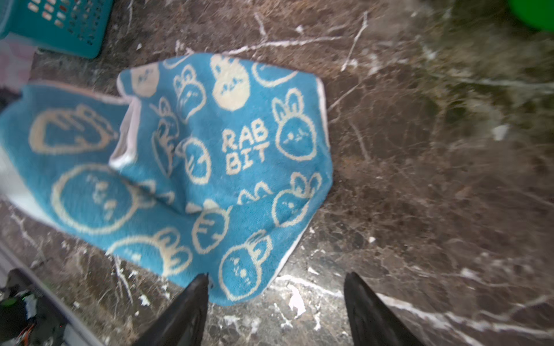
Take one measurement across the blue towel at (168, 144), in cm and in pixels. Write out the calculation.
Actual size ≈ 21.3 cm
Opposite edges: (117, 255), (210, 54)
Size in pixels = √((210 - 117)² + (255 - 54)²) = 221 px
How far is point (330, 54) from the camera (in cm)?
19.3
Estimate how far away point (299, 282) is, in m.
0.187
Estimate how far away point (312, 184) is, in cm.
18.2
